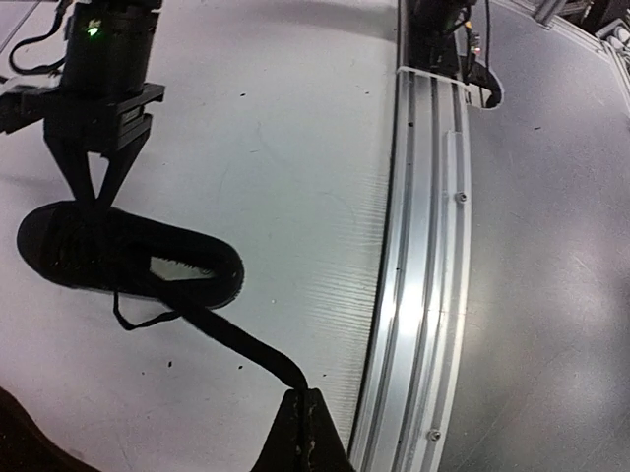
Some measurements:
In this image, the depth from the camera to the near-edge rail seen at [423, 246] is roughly 31.8 centimeters.
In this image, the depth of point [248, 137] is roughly 34.9 centimeters.
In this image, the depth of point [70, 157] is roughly 17.5 centimeters.
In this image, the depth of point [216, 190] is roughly 33.0 centimeters.
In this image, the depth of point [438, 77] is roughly 38.0 centimeters.
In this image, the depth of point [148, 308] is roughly 29.2 centimeters.
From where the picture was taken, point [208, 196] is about 32.7 centimeters away.
